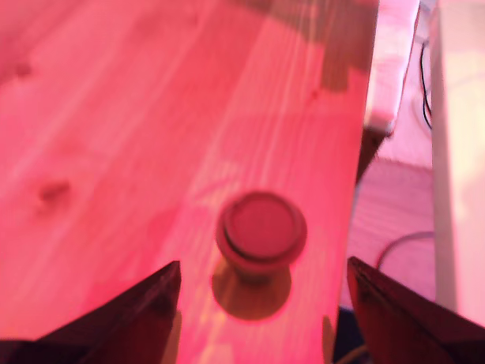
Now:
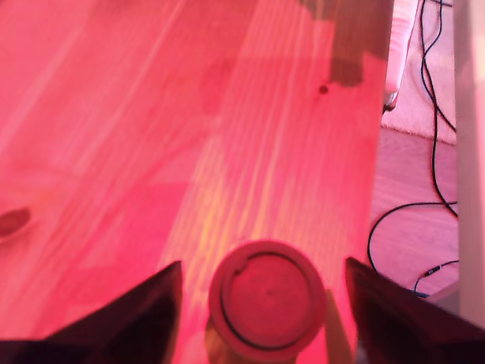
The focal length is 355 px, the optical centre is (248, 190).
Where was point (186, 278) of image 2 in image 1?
[197, 235]
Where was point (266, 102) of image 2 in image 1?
[266, 104]
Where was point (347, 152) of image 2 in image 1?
[334, 143]
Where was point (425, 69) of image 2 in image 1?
[427, 108]
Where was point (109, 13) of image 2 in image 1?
[138, 38]
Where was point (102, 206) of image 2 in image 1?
[129, 180]
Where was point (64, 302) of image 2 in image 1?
[96, 250]
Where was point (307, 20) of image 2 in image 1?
[301, 43]
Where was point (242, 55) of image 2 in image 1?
[247, 69]
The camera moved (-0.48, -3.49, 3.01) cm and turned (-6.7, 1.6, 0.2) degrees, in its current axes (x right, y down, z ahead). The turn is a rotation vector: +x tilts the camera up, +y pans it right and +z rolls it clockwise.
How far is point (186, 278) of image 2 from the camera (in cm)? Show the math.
In image 1: (197, 235)
Lens distortion: small
Corrected for the turn = (197, 235) rotated by (6.7, -1.6, -0.2) degrees = (187, 194)
Disparity in y = 194 - 278 = -84 px
Pixels from centre = 194 - 190 = 4 px
Depth = (focal length × move down - pixels from centre × move ahead) / disparity = (355 × (-3.49) - 4 × 3.01) / (-84) = (-1238.95 - 12.04) / (-84) = -1250.99 / (-84) = 14.9 cm
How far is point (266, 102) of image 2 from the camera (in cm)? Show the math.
In image 1: (266, 104)
Lens distortion: small
Corrected for the turn = (266, 104) rotated by (6.7, -1.6, -0.2) degrees = (256, 59)
Disparity in y = 59 - 102 = -43 px
Pixels from centre = 59 - 190 = -131 px
Depth = (focal length × move down - pixels from centre × move ahead) / disparity = (355 × (-3.49) - (-131) × 3.01) / (-43) = (-1238.95 - (-394.31)) / (-43) = -844.64 / (-43) = 19.6 cm
